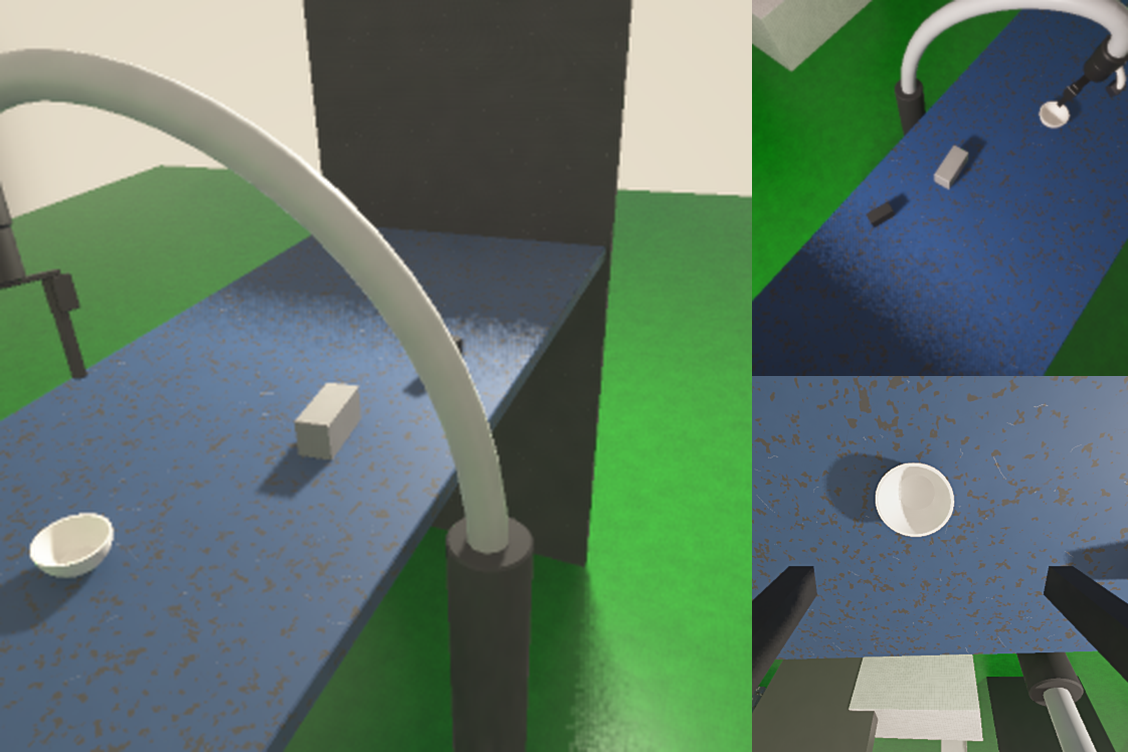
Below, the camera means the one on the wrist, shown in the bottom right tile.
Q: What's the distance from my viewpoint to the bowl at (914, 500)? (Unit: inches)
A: Approximately 11.1 in.
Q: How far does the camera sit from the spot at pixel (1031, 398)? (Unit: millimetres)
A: About 225 mm.
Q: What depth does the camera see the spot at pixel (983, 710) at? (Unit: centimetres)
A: Maybe 246.8 cm.
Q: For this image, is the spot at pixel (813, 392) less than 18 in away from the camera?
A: Yes
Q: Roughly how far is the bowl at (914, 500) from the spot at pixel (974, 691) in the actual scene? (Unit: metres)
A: My estimate is 1.649 m.
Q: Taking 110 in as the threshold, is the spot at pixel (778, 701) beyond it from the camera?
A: No
